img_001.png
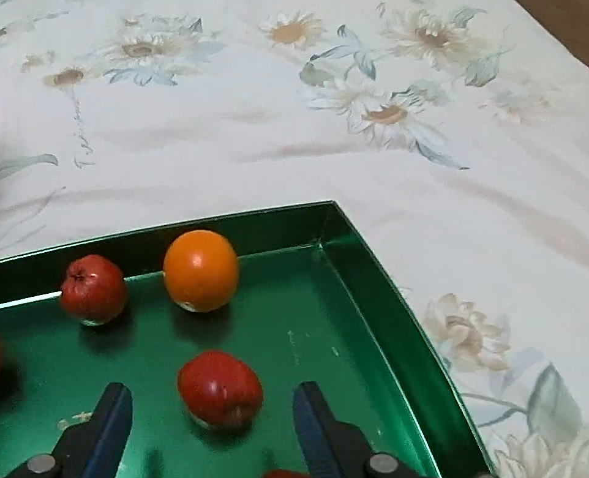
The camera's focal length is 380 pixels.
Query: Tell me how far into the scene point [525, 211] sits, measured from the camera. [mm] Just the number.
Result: 279
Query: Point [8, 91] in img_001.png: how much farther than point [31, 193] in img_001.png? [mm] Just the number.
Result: 97
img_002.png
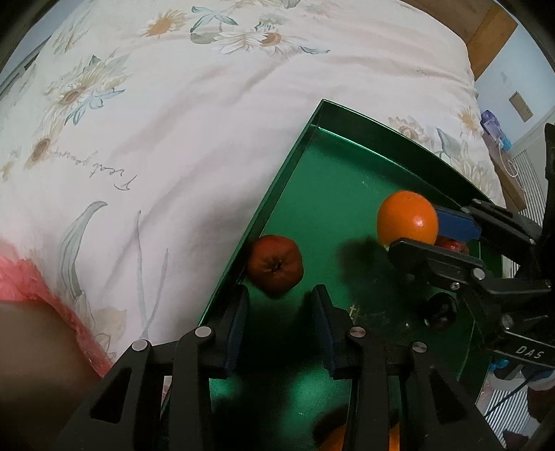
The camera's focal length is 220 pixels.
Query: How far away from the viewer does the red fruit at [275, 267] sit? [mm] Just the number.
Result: 105
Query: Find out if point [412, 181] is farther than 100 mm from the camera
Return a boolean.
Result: True
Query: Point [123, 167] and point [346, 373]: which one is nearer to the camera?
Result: point [346, 373]
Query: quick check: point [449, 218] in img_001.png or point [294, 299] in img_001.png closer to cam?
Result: point [294, 299] in img_001.png
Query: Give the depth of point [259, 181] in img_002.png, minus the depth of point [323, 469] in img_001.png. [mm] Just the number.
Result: 60
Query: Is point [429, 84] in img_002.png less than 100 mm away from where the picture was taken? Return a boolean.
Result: False
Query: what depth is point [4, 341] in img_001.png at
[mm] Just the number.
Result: 140
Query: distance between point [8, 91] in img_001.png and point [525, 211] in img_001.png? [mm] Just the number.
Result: 520
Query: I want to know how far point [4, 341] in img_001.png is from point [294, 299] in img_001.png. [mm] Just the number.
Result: 154
